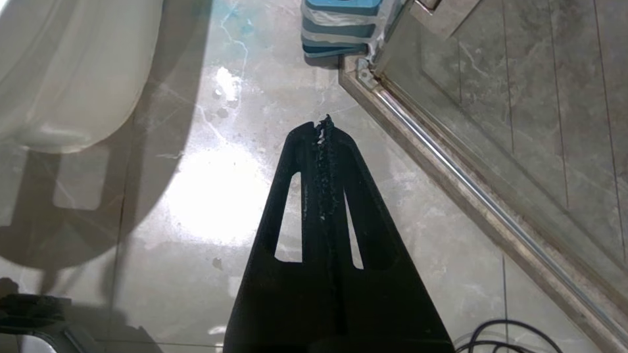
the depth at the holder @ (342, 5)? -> I'd estimate 54.9 centimeters.
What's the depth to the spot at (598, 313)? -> Depth: 59.4 centimeters.
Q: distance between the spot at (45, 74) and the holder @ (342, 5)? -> Around 36.0 centimeters.
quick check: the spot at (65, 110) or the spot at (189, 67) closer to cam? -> Should be the spot at (65, 110).
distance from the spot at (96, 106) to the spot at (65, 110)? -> The distance is about 5.6 centimeters.
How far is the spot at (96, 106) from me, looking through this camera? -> Estimated at 51.8 centimeters.
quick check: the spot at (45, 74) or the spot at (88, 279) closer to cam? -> Should be the spot at (45, 74).
